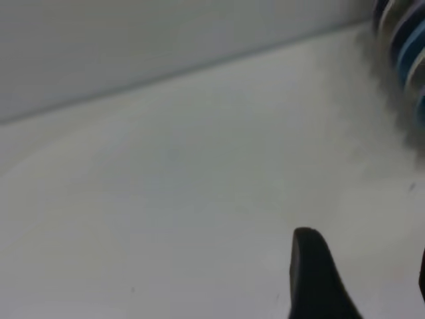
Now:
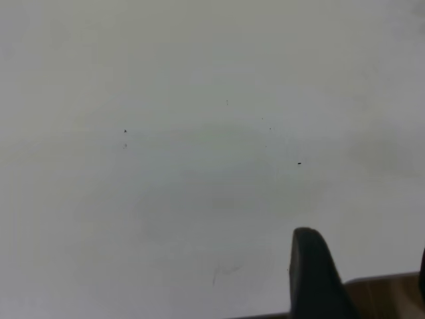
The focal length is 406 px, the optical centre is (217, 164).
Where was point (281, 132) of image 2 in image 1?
[256, 273]
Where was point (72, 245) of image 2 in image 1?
out of view
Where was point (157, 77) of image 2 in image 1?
[147, 238]
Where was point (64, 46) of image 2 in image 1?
[64, 222]
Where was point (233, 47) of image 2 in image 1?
[204, 198]
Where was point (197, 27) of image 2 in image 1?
[171, 183]
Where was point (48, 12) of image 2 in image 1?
[42, 189]
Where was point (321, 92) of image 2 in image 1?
[281, 229]
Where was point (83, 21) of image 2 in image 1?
[74, 194]
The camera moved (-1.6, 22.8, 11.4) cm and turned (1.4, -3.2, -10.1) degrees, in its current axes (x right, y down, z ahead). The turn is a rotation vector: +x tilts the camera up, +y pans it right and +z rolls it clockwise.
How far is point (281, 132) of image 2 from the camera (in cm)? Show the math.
Same point in image 1: (256, 273)
Lens distortion: small
Corrected for the turn = (256, 273) rotated by (-1.4, 3.2, 10.1) degrees = (258, 292)
Parallax in y = 292 - 132 = 160 px
Pixels from centre = 292 - 164 = 128 px
Depth = (focal length × move down - pixels from centre × move ahead) / parallax = (406 × 22.8 - 128 × 11.4) / 160 = (9256.8 - 1459.2) / 160 = 7797.6 / 160 = 48.7 cm
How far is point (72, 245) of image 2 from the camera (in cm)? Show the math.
Same point in image 1: out of view, so can't triangulate
Estimated depth ≈ 43.8 cm
